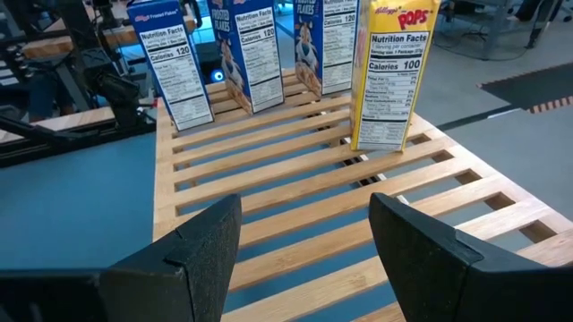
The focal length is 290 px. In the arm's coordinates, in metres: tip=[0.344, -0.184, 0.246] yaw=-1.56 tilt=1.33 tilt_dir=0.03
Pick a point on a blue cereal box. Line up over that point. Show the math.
Blue cereal box: pixel (325, 17)
Where the gripper would land: (313, 307)
Error right in the image ~ 0.030 m
Error up in the image ~ 0.223 m
Image right, in the arm's axes = (cos(yaw), sin(yaw)) = (cos(-1.56), sin(-1.56)) = (0.011, -1.000)
Image up, in the arm's axes = (-sin(yaw), cos(yaw)) = (1.000, 0.011)
Move = error right * image right + error up * image up = 0.030 * (0.011, -1.000) + 0.223 * (1.000, 0.011) = (0.223, -0.028) m
New position = tip + move = (0.344, -0.184) + (0.223, -0.028) = (0.567, -0.212) m
Length of the move = sqrt(0.223**2 + (-0.028)**2) = 0.225 m
Lined up before moving (within 0.02 m)? 0.225 >= 0.02, so no
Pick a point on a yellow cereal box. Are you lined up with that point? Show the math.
Yellow cereal box: pixel (397, 21)
Where the gripper would land: (313, 307)
Error right in the image ~ 0.060 m
Error up in the image ~ 0.109 m
Image right, in the arm's axes = (cos(yaw), sin(yaw)) = (cos(-1.56), sin(-1.56)) = (0.011, -1.000)
Image up, in the arm's axes = (-sin(yaw), cos(yaw)) = (1.000, 0.011)
Move = error right * image right + error up * image up = 0.060 * (0.011, -1.000) + 0.109 * (1.000, 0.011) = (0.110, -0.059) m
New position = tip + move = (0.344, -0.184) + (0.110, -0.059) = (0.454, -0.243) m
Length of the move = sqrt(0.110**2 + (-0.059)**2) = 0.125 m
Lined up (within 0.02 m)? 0.125 >= 0.02, so no
